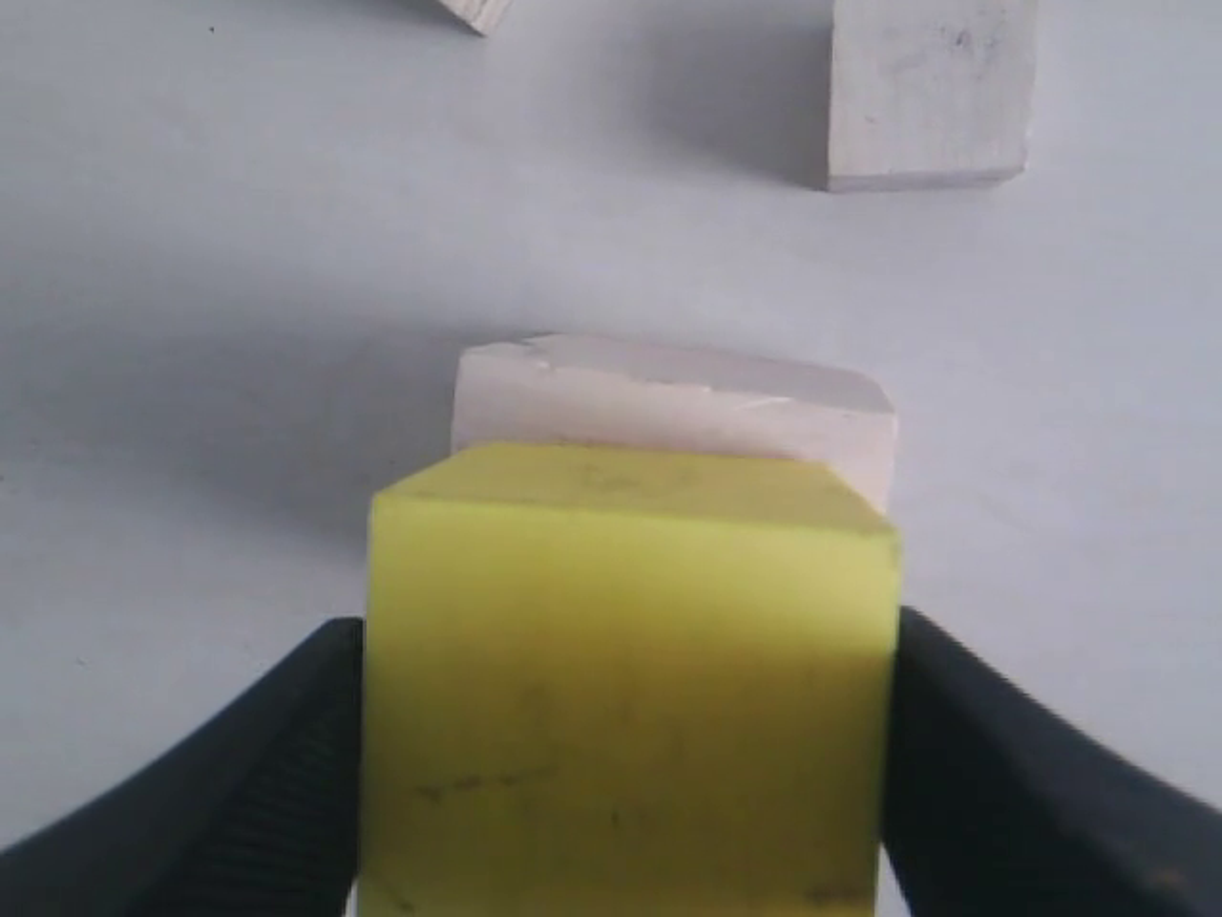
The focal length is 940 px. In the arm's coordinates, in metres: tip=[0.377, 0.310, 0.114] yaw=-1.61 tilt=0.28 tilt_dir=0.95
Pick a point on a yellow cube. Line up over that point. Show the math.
Yellow cube: pixel (631, 669)
Spot straight below the gripper: (620, 686)
Offset right in the picture: about 0.004 m
Offset up in the picture: about 0.010 m
Picture right, in the arm's axes = (cos(yaw), sin(yaw)) = (cos(-1.61), sin(-1.61)) = (-0.039, -0.999)
Picture up, in the arm's axes = (-sin(yaw), cos(yaw)) = (0.999, -0.039)
Move = offset right * picture right + offset up * picture up = 0.004 * (-0.039, -0.999) + 0.010 * (0.999, -0.039) = (0.010, -0.004) m
Goal = tip + move = (0.377, 0.310) + (0.010, -0.004) = (0.387, 0.306) m
Distance to move = sqrt(0.010^2 + (-0.004)^2) = 0.011 m
Lined up to begin with (within 0.02 m)? 0.011 < 0.02, so yes
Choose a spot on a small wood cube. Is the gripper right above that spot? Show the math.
Small wood cube: pixel (934, 85)
Spot straight below the gripper: (620, 686)
Offset right in the picture: about 0.041 m
Offset up in the picture: about 0.087 m
Picture right, in the arm's axes = (cos(yaw), sin(yaw)) = (cos(-1.61), sin(-1.61)) = (-0.039, -0.999)
Picture up, in the arm's axes = (-sin(yaw), cos(yaw)) = (0.999, -0.039)
Move = offset right * picture right + offset up * picture up = 0.041 * (-0.039, -0.999) + 0.087 * (0.999, -0.039) = (0.085, -0.044) m
Goal = tip + move = (0.377, 0.310) + (0.085, -0.044) = (0.462, 0.266) m
Distance to move = sqrt(0.085^2 + (-0.044)^2) = 0.096 m
Lined up (within 0.02 m)? 0.096 >= 0.02, so no
